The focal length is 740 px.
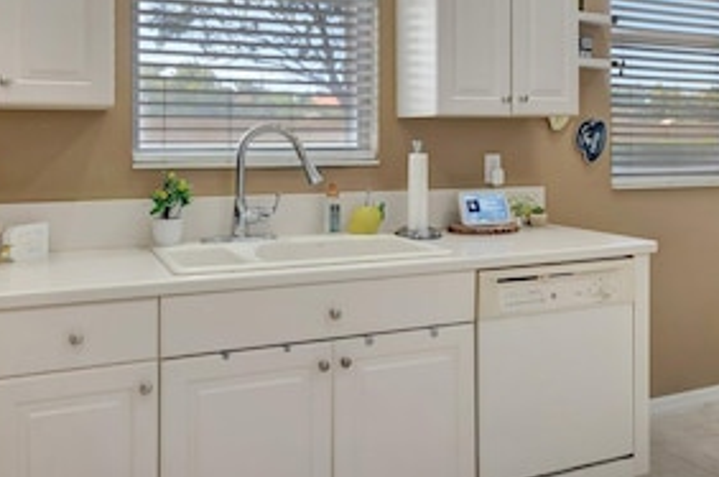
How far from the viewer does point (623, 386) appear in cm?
265

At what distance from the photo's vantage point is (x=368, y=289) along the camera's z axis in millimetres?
2182

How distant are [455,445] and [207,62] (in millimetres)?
1501

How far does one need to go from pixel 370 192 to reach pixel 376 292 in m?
0.72

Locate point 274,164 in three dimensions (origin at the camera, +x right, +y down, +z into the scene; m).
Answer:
(-0.30, -0.27, 2.65)

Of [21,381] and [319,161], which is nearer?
[21,381]

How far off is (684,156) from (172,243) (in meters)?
2.45

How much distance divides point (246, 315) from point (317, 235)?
0.70m

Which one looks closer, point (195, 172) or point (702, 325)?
point (195, 172)

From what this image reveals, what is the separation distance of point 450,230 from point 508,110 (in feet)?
1.71

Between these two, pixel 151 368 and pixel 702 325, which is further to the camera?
pixel 702 325

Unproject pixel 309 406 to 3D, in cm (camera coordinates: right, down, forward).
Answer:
(-14, 45, 216)

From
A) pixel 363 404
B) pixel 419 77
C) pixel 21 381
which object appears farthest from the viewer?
pixel 419 77

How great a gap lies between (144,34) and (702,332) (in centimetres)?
288

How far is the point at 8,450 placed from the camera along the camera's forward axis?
6.13 ft

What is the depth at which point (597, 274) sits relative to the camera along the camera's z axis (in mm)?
2540

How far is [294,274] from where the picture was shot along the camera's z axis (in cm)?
208

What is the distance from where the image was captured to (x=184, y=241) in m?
2.54

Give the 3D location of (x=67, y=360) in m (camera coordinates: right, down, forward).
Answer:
(-0.71, 0.28, 1.89)

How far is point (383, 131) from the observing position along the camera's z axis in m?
2.83

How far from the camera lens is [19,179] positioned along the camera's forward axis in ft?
7.70

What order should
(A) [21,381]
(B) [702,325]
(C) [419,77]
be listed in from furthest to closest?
(B) [702,325] > (C) [419,77] > (A) [21,381]

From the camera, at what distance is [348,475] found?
2240 millimetres
